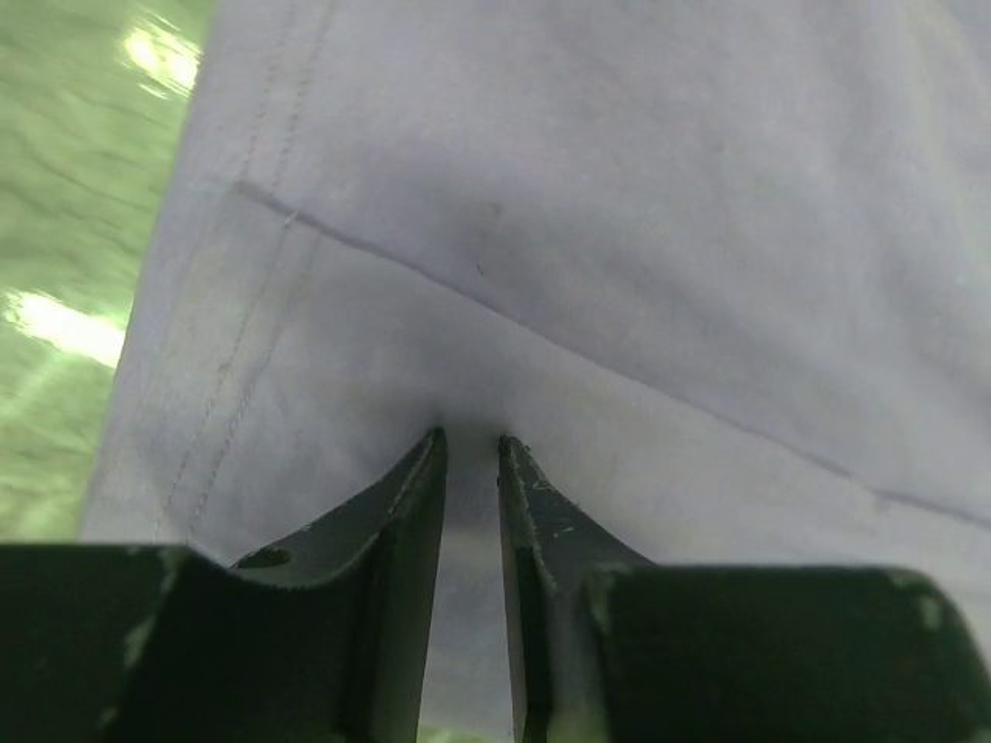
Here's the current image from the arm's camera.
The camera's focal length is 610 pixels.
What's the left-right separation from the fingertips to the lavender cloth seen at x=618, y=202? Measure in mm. right by 35
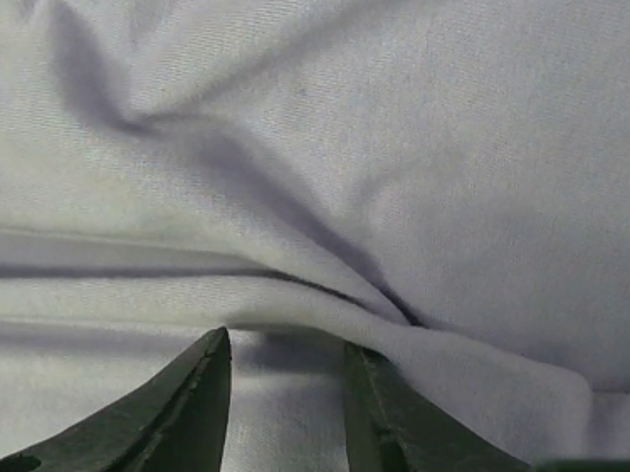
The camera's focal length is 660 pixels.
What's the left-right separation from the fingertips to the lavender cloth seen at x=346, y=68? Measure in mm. right by 13
